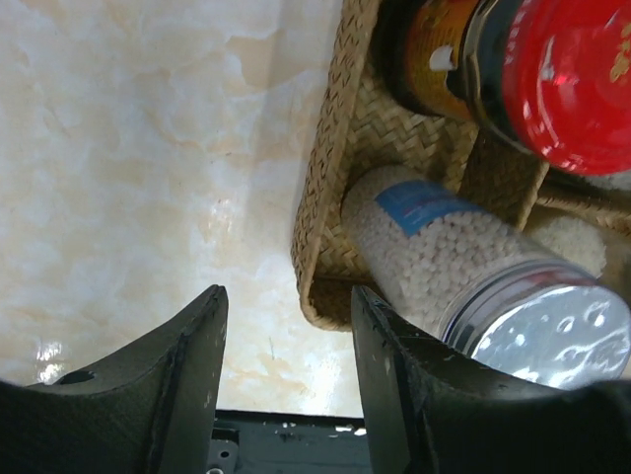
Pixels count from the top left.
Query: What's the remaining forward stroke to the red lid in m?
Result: 0.023 metres
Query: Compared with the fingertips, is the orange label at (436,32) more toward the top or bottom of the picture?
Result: top
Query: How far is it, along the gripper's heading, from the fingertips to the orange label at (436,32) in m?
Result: 0.079 metres
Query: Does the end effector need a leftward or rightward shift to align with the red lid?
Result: right
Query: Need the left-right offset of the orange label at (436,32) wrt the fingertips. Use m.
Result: 0.055 metres to the right
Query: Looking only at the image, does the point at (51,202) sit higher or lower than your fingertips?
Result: higher
